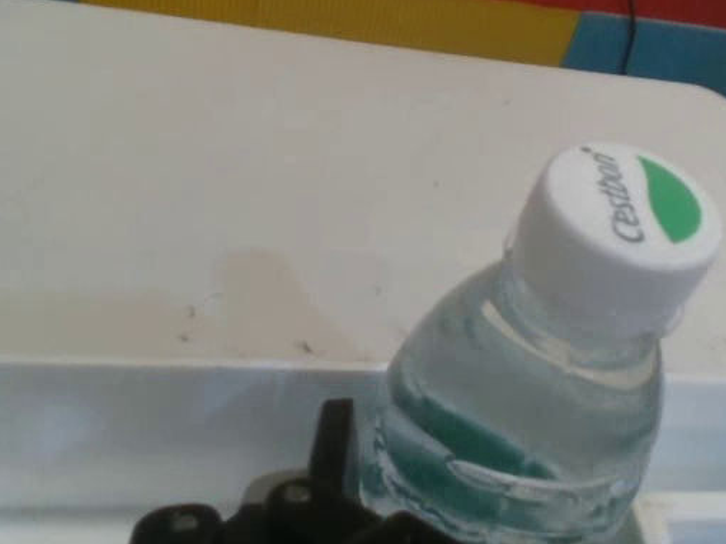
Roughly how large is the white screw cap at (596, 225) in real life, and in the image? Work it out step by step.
Actual span ≈ 3.0 cm
Opposite edges: (535, 188), (694, 285)
Apparent span = sqrt((694 - 535)^2 + (285 - 188)^2) = 186 px
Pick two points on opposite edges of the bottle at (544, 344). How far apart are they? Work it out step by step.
Actual span ≈ 4.7 cm
Opposite edges: (439, 302), (660, 392)
Apparent span = sqrt((660 - 439)^2 + (392 - 302)^2) = 239 px
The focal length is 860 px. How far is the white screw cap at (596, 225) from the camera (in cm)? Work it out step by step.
Distance = focal length * actual span / apparent span = 860 * 3.0 / 186 = 13.9 cm
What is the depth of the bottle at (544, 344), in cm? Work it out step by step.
Distance = focal length * actual span / apparent span = 860 * 4.7 / 239 = 16.9 cm
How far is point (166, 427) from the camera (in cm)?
25.0
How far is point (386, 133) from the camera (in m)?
0.457
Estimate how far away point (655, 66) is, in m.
0.879
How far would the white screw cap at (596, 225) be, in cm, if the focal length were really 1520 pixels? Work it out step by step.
Distance = focal length * actual span / apparent span = 1520 * 3.0 / 186 = 24.5 cm
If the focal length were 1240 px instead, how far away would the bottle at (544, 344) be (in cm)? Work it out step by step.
Distance = focal length * actual span / apparent span = 1240 * 4.7 / 239 = 24.4 cm
